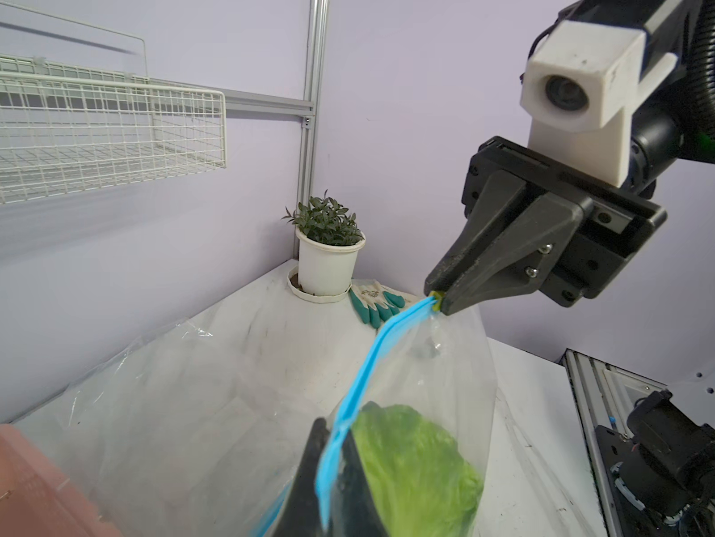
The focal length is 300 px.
Has the point at 276,340 got more than 40cm of space between it and the camera?
A. No
B. Yes
B
hey which is further back, the point at 620,512 or the point at 580,28
A. the point at 580,28
B. the point at 620,512
B
Find the real distance, not the image one, between the point at 620,512 and the point at 580,28.
A. 116.5cm
B. 247.3cm
C. 525.3cm
D. 54.8cm
D
Please tell me the depth of the point at 141,492 as seen from the camera.
A. 33.0cm
B. 18.8cm
A
From where the camera sits, does the point at 614,108 lie nearer than the point at 209,399?
A. No
B. Yes
B
I want to know how far the point at 276,340 is from the point at 209,399.
A. 52.1cm
B. 16.1cm
C. 28.9cm
B
